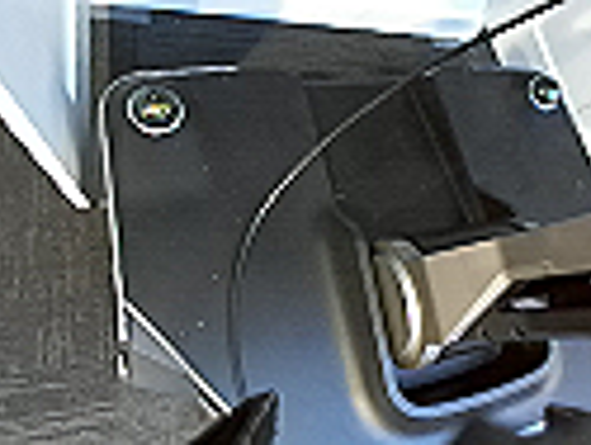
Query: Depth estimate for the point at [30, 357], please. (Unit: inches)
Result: The distance from the camera to the point at [30, 357] is 24.2 in.
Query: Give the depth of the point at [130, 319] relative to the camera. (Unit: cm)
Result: The distance from the camera to the point at [130, 319] is 39.2 cm.
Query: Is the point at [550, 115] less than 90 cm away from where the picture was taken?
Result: Yes
